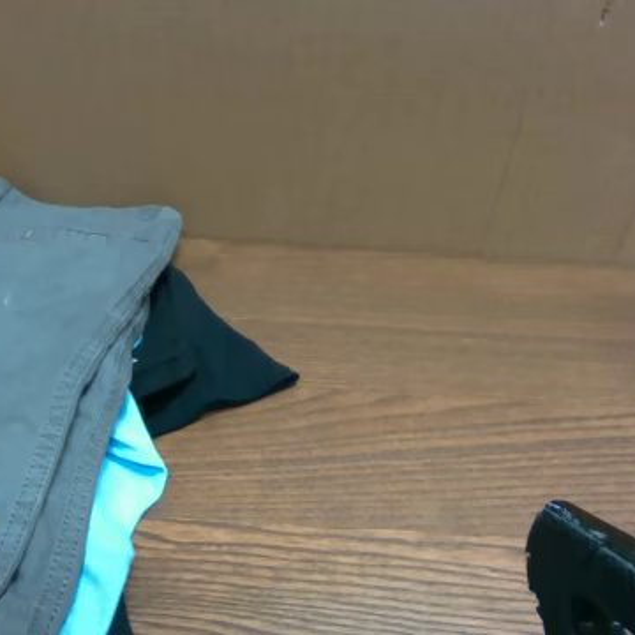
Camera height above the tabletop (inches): 9.7
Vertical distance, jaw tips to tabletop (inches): 6.6
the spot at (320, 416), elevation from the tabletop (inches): 0.0
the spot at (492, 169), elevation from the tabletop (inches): 3.8
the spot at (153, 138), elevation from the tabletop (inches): 4.1
